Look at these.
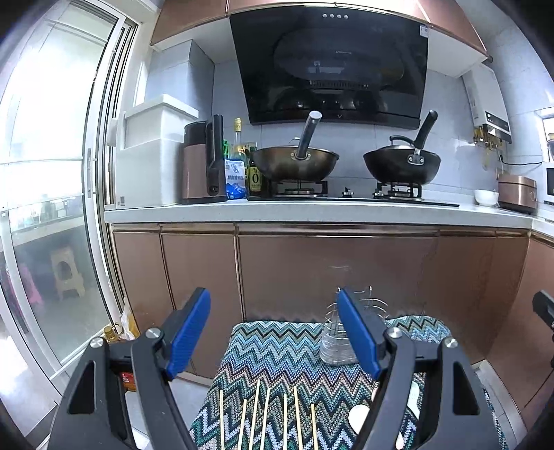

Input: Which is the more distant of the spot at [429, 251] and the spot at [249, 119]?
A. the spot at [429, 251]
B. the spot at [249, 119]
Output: B
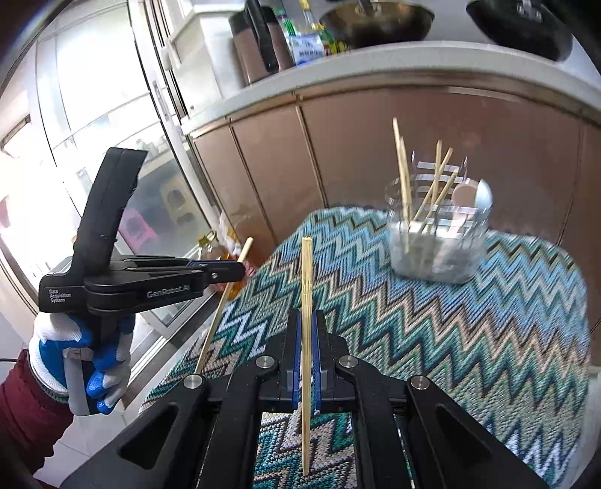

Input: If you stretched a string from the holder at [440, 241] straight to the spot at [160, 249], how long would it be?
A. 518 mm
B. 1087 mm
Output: B
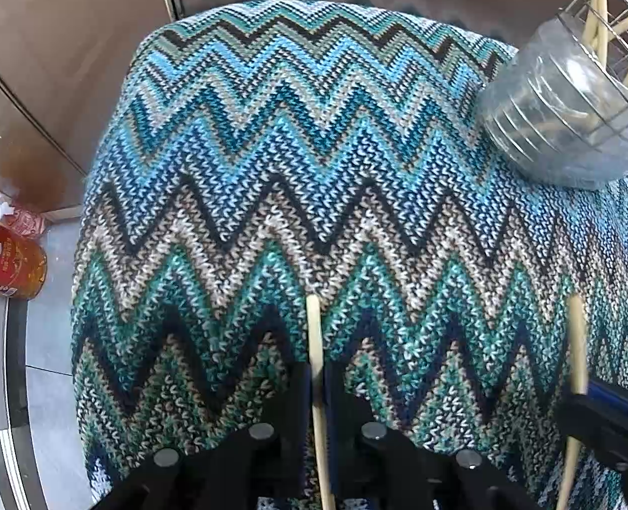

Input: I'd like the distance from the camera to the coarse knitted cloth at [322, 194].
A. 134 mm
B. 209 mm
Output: A
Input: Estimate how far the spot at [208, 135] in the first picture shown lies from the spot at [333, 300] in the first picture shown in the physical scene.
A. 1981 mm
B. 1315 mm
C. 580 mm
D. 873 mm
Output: C
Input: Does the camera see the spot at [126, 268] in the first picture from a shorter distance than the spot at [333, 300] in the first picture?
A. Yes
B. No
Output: B
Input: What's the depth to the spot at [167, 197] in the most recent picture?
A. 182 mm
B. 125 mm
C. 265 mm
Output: B
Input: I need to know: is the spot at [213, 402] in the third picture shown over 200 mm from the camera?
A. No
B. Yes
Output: A
